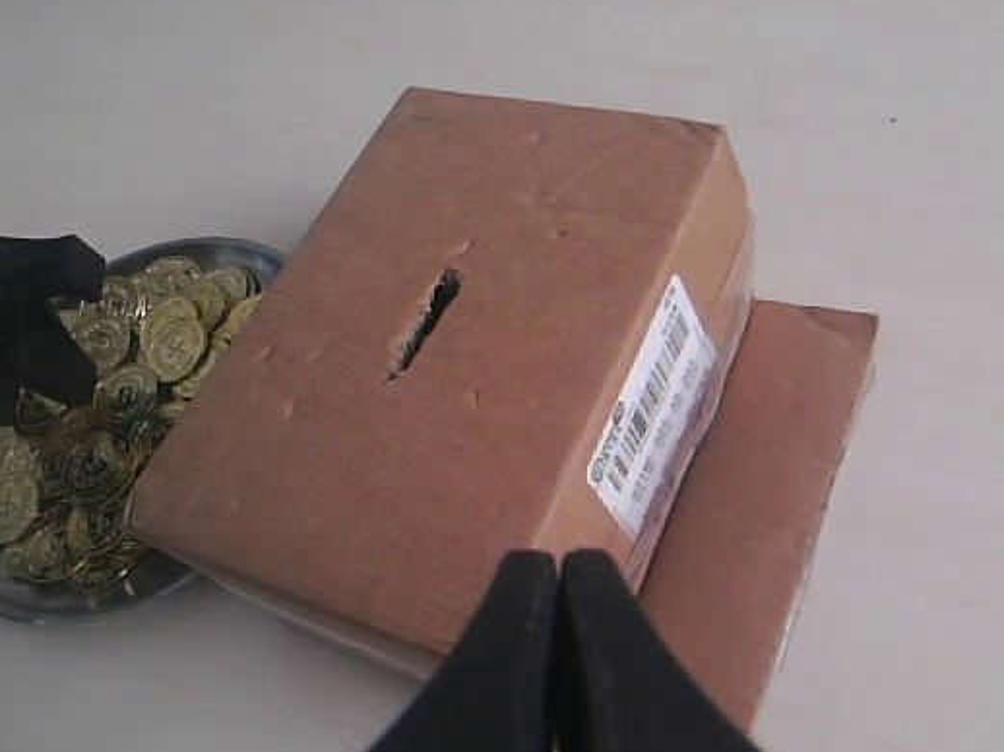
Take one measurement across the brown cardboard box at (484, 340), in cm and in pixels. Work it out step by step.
True span ≈ 19.4 cm
Edge pixels: (338, 635), (599, 111)
Apparent span = √((599 - 338)² + (635 - 111)²) = 585 px
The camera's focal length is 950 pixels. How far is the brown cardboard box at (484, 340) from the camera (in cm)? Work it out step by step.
Distance from the camera = focal length × true span / apparent span = 950 × 19.4 / 585 = 31.5 cm
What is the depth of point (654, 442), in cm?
30.6
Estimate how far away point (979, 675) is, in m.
0.31
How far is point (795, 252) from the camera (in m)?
0.42
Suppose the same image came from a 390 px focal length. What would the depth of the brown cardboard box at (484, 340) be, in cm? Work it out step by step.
Distance from the camera = focal length × true span / apparent span = 390 × 19.4 / 585 = 12.9 cm
